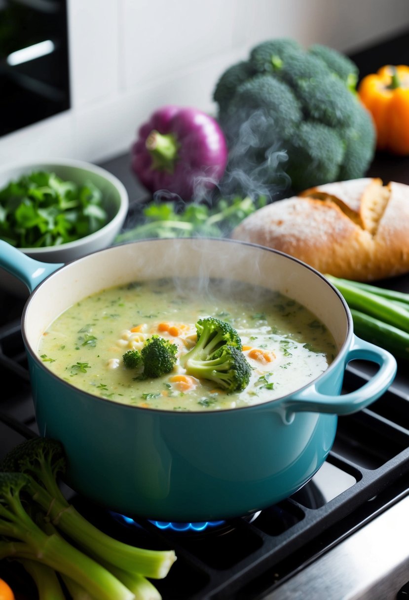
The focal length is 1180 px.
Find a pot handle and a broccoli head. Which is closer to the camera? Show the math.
Pot handle: pixel (354, 396), depth ≈ 79.2 cm
Broccoli head: pixel (298, 116), depth ≈ 124.6 cm
Comparison: 79.2 < 124.6
Answer: pot handle
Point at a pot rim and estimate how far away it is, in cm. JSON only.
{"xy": [191, 412], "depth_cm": 78.3}
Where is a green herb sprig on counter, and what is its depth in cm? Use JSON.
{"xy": [189, 219], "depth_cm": 117.8}
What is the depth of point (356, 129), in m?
1.282
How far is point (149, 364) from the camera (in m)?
0.883
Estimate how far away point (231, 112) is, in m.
1.258
